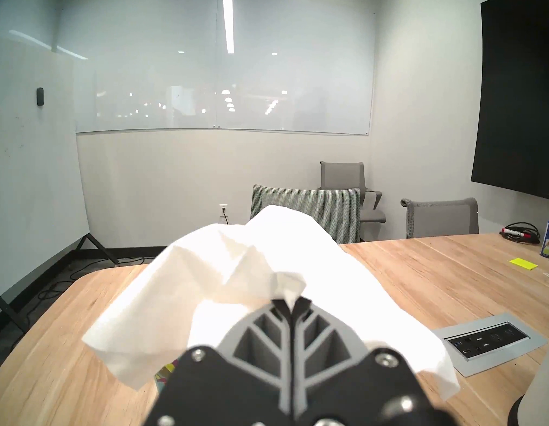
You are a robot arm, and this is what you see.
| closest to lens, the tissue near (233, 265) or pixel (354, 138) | the tissue near (233, 265) |
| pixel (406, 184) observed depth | 1.99 metres |
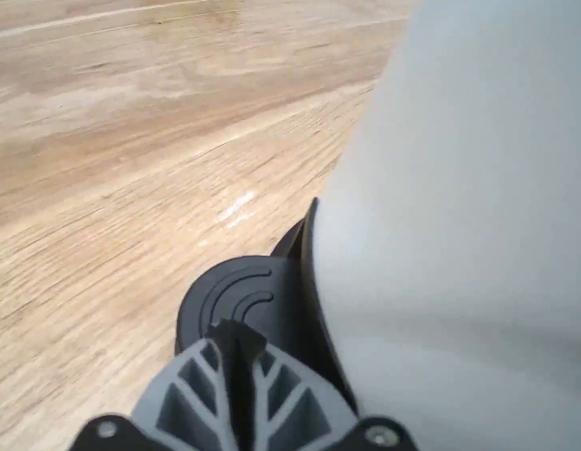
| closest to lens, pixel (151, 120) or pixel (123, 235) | pixel (123, 235) |
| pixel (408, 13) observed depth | 0.50 metres |
